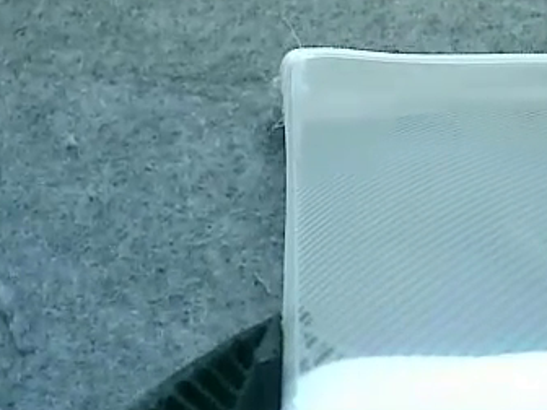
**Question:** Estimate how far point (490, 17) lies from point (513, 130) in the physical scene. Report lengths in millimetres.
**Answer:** around 56 mm

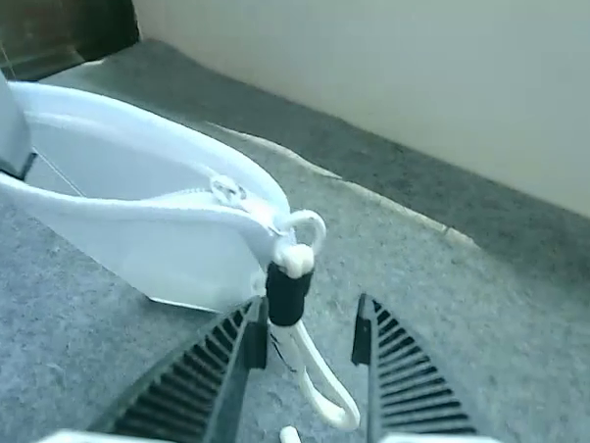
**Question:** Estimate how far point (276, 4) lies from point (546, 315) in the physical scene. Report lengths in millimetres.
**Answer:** around 407 mm

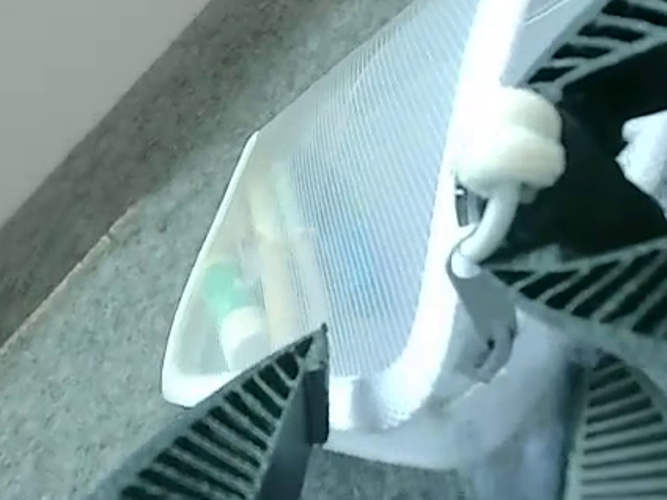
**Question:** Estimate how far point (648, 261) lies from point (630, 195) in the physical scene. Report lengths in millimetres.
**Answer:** around 21 mm

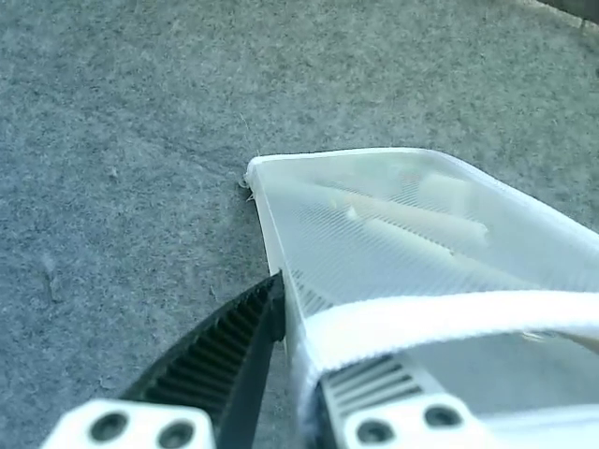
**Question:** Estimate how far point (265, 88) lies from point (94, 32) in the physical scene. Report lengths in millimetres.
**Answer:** around 120 mm

